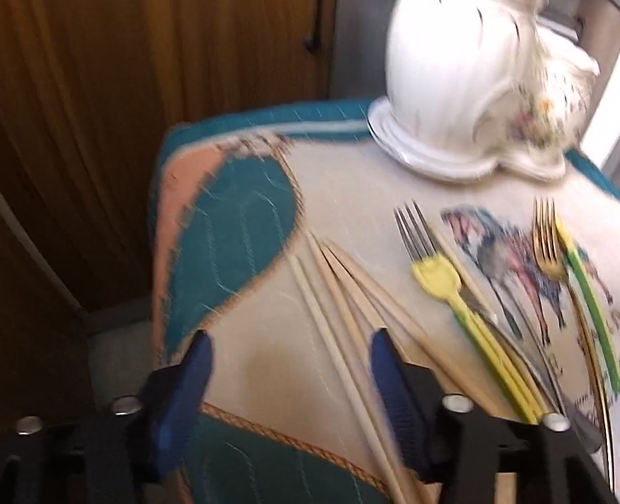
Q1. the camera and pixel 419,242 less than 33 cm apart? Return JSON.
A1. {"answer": true}

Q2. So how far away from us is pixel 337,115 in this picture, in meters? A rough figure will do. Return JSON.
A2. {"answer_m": 0.27}

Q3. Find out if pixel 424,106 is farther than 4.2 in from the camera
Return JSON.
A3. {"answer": true}

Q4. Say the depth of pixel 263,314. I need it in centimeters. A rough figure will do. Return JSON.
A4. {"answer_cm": 16}

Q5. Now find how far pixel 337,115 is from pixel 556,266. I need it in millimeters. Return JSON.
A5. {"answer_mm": 204}

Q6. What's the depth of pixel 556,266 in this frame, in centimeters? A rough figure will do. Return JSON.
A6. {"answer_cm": 20}

